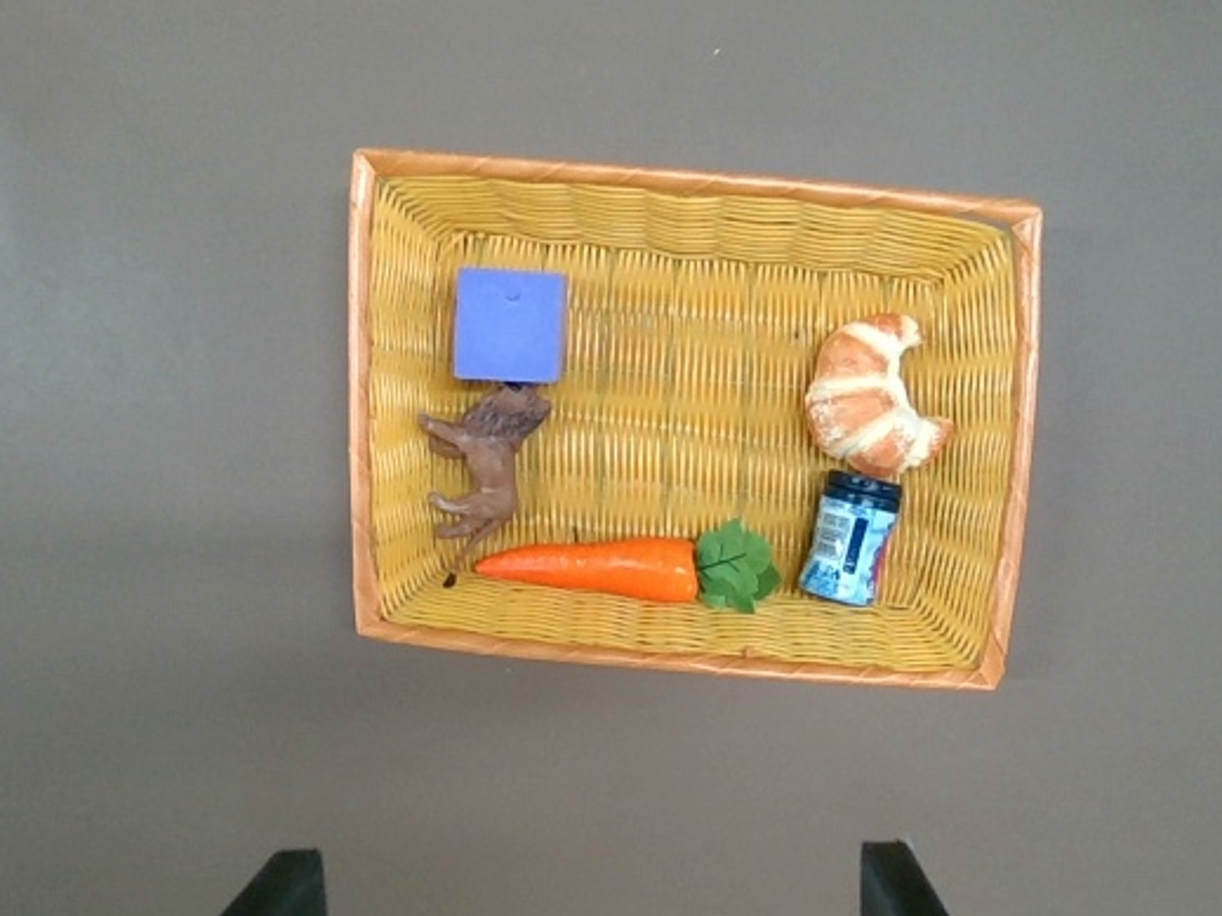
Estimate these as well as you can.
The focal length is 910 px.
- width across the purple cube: 6.1 cm
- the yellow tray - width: 38.9 cm
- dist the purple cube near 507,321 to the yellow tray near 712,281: 13.5 cm
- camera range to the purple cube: 51.1 cm
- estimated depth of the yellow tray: 56.5 cm
